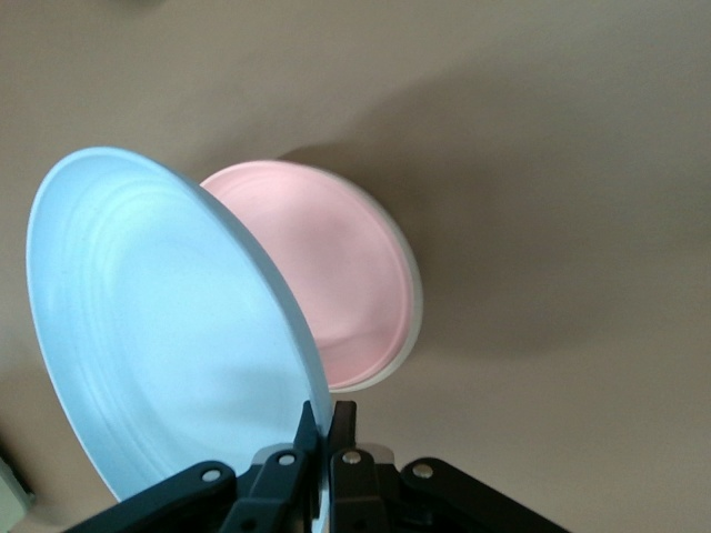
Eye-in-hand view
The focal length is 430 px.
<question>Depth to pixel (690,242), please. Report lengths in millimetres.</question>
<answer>258 millimetres</answer>
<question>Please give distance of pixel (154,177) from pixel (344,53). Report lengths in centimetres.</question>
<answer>17 centimetres</answer>
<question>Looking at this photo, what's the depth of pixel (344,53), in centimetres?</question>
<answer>29 centimetres</answer>
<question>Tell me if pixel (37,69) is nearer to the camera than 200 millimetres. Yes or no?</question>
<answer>no</answer>
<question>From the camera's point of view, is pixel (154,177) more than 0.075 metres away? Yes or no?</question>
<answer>yes</answer>
